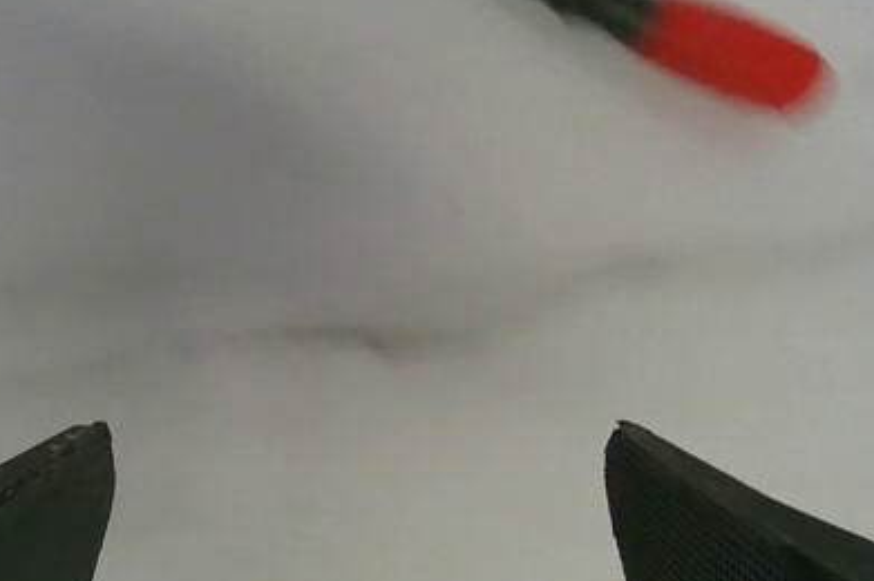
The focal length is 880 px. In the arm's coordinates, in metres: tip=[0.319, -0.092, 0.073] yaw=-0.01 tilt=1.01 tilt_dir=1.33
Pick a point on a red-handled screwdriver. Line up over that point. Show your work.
Red-handled screwdriver: pixel (698, 39)
Spot straight below the gripper: (239, 429)
Offset right in the image ~ 0.122 m
Offset up in the image ~ 0.106 m
Image right, in the arm's axes = (cos(yaw), sin(yaw)) = (cos(-0.01), sin(-0.01)) = (1.000, -0.010)
Image up, in the arm's axes = (-sin(yaw), cos(yaw)) = (0.010, 1.000)
Move = offset right * image right + offset up * image up = 0.122 * (1.000, -0.010) + 0.106 * (0.010, 1.000) = (0.123, 0.105) m
Goal = tip + move = (0.319, -0.092) + (0.123, 0.105) = (0.442, 0.013) m
Length of the move = sqrt(0.123**2 + 0.105**2) = 0.162 m
Already lined up (within 0.02 m)? 0.162 >= 0.02, so no
